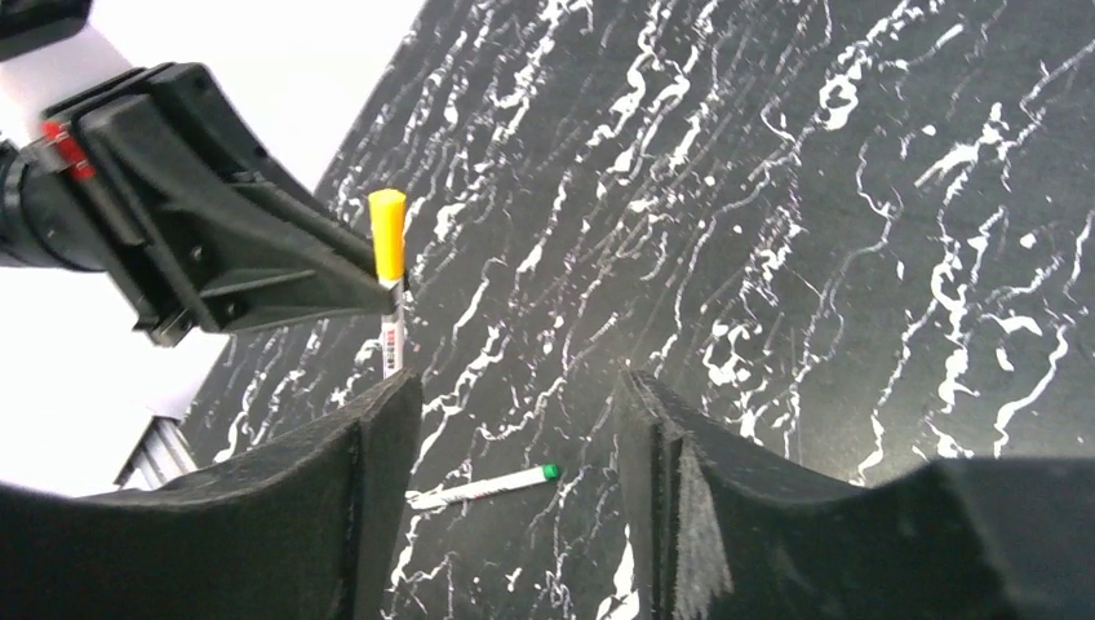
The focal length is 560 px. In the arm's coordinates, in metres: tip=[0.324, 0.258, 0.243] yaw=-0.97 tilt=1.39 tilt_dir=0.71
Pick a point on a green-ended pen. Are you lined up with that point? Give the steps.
Green-ended pen: at (541, 474)
Where the gripper would land if lowered straight down: (735, 499)
Error right in the image ≈ -0.125 m
Error up in the image ≈ 0.028 m
Image right, in the arm's axes = (cos(yaw), sin(yaw)) = (cos(-0.97), sin(-0.97)) = (0.565, -0.825)
Image up, in the arm's axes = (-sin(yaw), cos(yaw)) = (0.825, 0.565)
Move = error right × image right + error up × image up = -0.125 × (0.565, -0.825) + 0.028 × (0.825, 0.565) = (-0.048, 0.119) m
Target = tip + move = (0.324, 0.258) + (-0.048, 0.119) = (0.276, 0.377) m
Length of the move = √((-0.048)² + 0.119²) = 0.128 m
Lined up (within 0.02 m)? 0.128 ≥ 0.02, so no
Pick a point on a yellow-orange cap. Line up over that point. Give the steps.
Yellow-orange cap: at (385, 200)
Where the gripper would land if lowered straight down: (735, 499)
Error right in the image ≈ -0.061 m
Error up in the image ≈ 0.086 m
Image right, in the arm's axes = (cos(yaw), sin(yaw)) = (cos(-0.97), sin(-0.97)) = (0.565, -0.825)
Image up, in the arm's axes = (-sin(yaw), cos(yaw)) = (0.825, 0.565)
Move = error right × image right + error up × image up = -0.061 × (0.565, -0.825) + 0.086 × (0.825, 0.565) = (0.036, 0.099) m
Target = tip + move = (0.324, 0.258) + (0.036, 0.099) = (0.360, 0.357) m
Length of the move = √(0.036² + 0.099²) = 0.105 m
Already lined up (within 0.02 m)? 0.105 ≥ 0.02, so no
